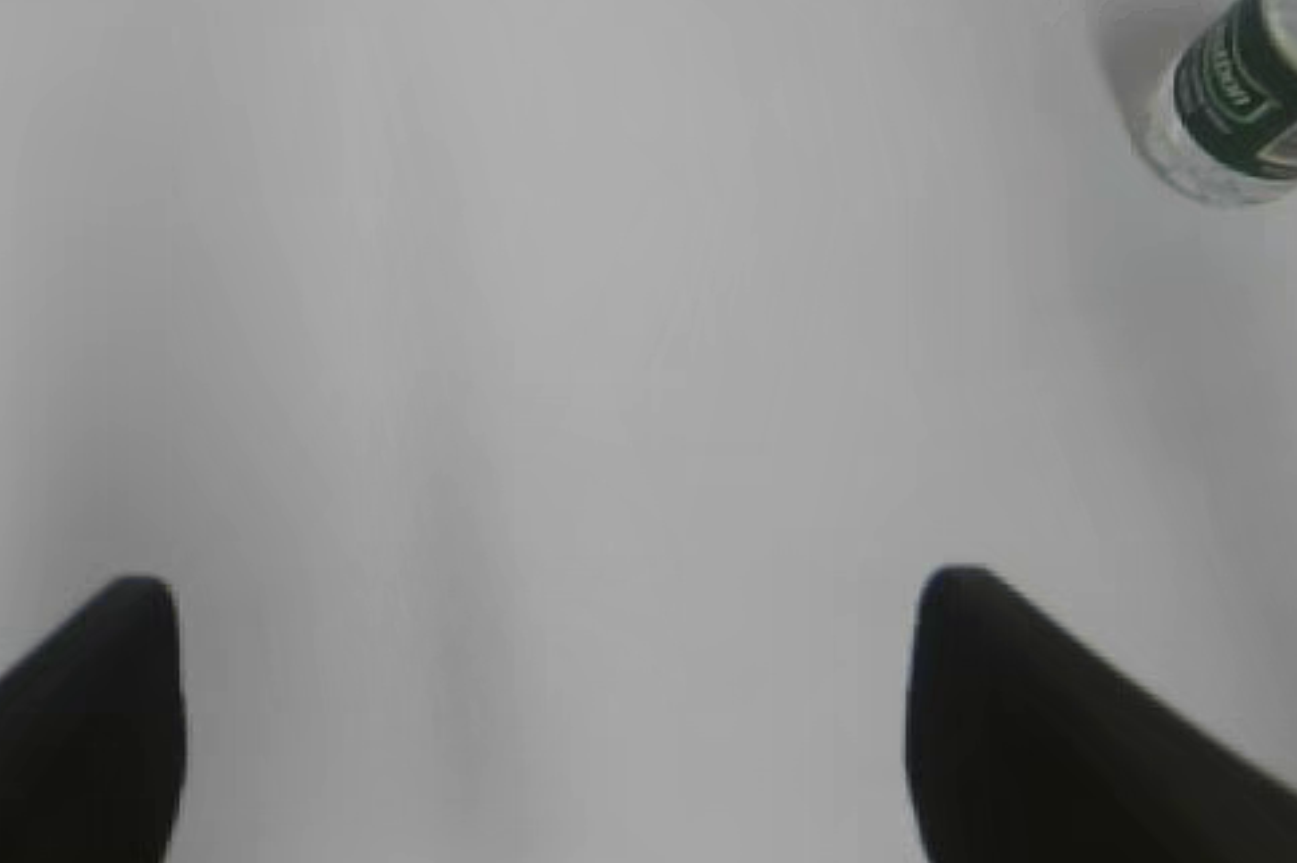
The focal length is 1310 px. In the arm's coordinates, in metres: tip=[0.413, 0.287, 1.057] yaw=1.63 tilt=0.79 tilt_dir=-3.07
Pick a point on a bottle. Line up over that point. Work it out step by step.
Bottle: at (1260, 100)
Where the gripper would land: (536, 823)
Offset right in the image ≈ 0.233 m
Offset up in the image ≈ 0.219 m
Image right, in the arm's axes = (cos(yaw), sin(yaw)) = (cos(1.63), sin(1.63)) = (-0.059, 0.998)
Image up, in the arm's axes = (-sin(yaw), cos(yaw)) = (-0.998, -0.059)
Move = offset right × image right + offset up × image up = 0.233 × (-0.059, 0.998) + 0.219 × (-0.998, -0.059) = (-0.232, 0.220) m
Goal = tip + move = (0.413, 0.287) + (-0.232, 0.220) = (0.181, 0.507) m
Distance to move = √((-0.232)² + 0.220²) = 0.320 m
Lined up before the move (within 0.02 m)? 0.320 ≥ 0.02, so no
